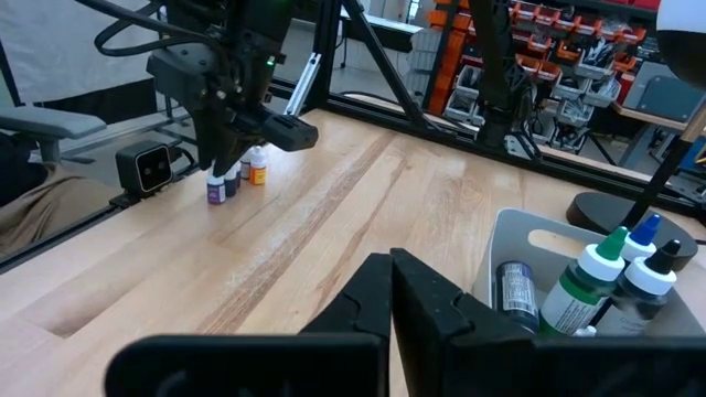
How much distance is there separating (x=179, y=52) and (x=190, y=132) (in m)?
2.356

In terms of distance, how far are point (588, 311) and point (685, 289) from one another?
0.255 metres

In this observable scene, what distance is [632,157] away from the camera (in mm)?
2180

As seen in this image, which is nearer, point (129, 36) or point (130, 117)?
point (129, 36)

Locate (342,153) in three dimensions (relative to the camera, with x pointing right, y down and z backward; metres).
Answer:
(-0.020, -0.075, -0.577)

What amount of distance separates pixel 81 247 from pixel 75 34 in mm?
2070

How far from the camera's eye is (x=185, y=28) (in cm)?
30.6

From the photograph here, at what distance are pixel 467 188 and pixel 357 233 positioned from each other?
22.9 cm

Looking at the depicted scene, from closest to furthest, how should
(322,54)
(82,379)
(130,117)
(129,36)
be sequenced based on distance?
(82,379) < (322,54) < (129,36) < (130,117)

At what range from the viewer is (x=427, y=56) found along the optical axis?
2.512 metres

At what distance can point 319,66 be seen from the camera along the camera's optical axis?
698mm

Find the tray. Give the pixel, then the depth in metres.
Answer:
[520,243], 0.346 metres

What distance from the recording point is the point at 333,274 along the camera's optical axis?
34.1 centimetres

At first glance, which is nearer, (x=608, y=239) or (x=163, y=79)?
(x=608, y=239)

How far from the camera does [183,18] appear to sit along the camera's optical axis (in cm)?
30.3

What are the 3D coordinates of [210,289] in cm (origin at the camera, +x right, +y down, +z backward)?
(-12.2, 7.5, -29.9)

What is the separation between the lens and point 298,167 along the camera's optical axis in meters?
0.513

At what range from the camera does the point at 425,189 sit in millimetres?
521
